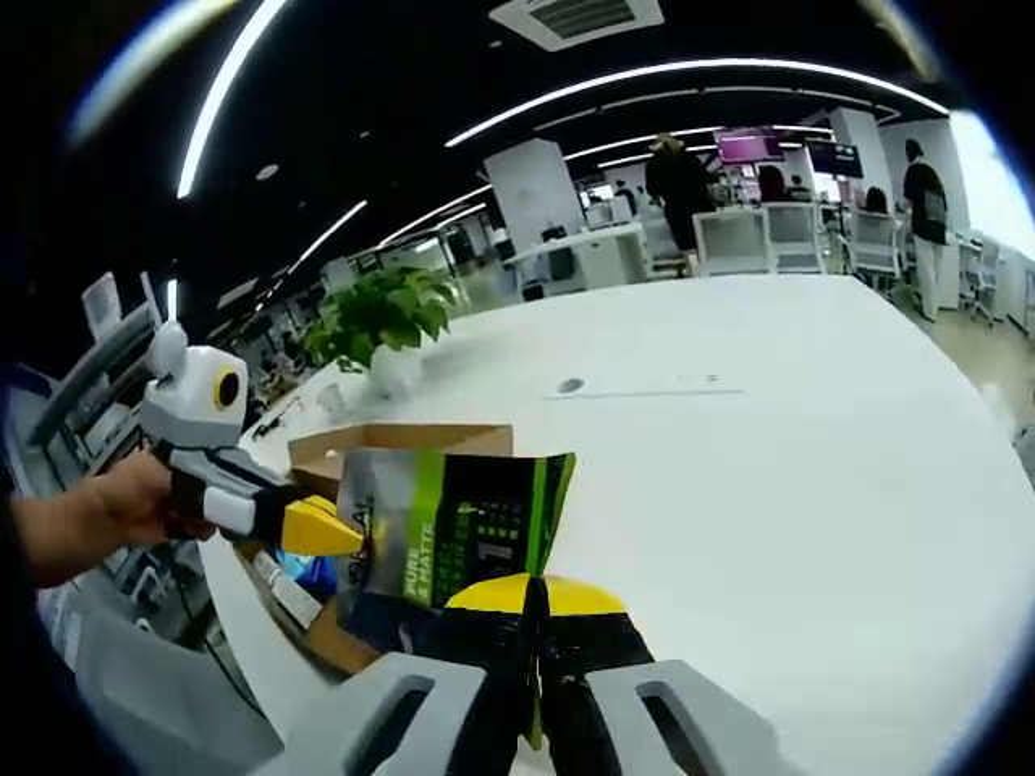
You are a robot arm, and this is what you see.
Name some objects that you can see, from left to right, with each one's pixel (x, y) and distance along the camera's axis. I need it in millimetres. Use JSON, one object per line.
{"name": "brown cardboard box", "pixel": [316, 459], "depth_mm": 441}
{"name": "blue plastic package", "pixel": [316, 574], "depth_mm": 272}
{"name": "green potted plant", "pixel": [367, 325], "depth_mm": 635}
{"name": "gray office chair", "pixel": [667, 261], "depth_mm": 2653}
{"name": "gray office chair", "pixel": [731, 241], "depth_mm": 1513}
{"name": "gray office chair", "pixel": [793, 228], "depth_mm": 1527}

